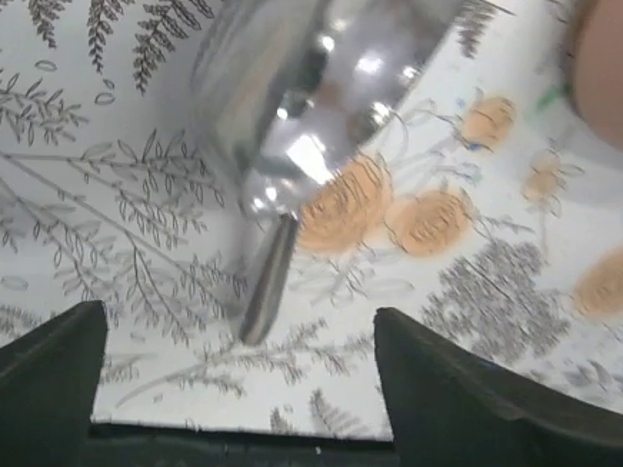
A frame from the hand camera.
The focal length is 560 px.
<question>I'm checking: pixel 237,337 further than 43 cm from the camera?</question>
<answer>No.</answer>
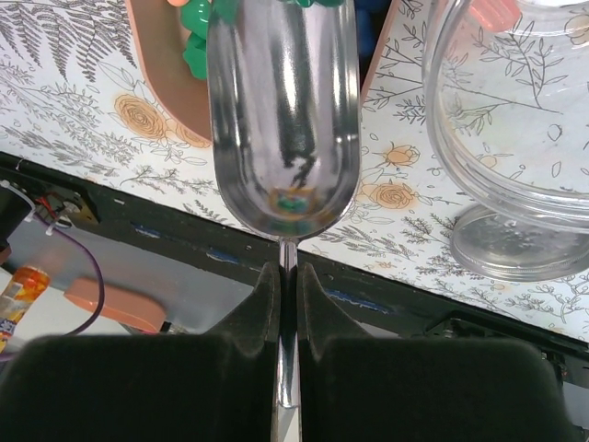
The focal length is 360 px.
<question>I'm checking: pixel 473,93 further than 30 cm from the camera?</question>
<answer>No.</answer>
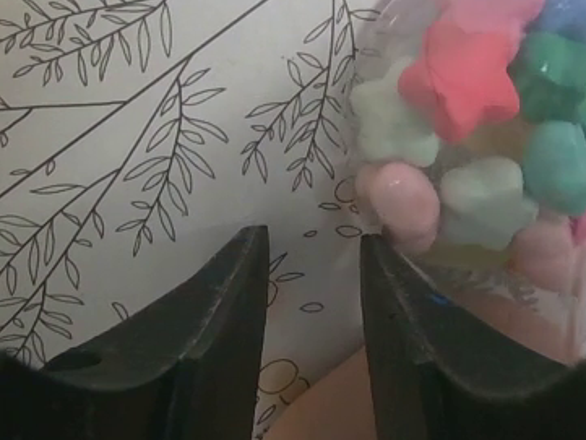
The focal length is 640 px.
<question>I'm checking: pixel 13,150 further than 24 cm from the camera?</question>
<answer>No.</answer>
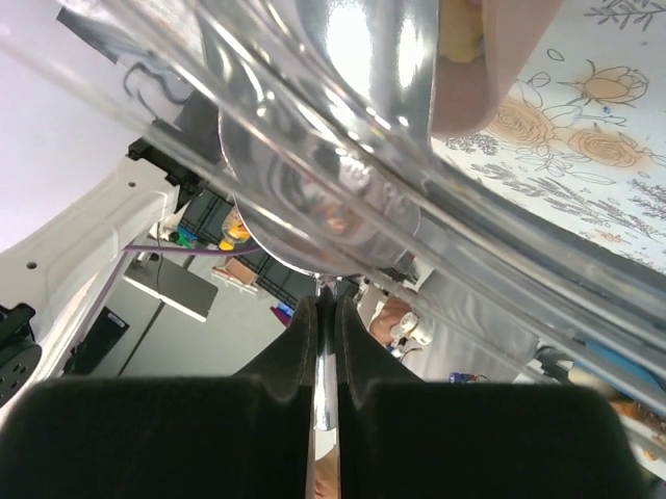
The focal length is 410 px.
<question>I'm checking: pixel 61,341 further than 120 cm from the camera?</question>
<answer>No.</answer>
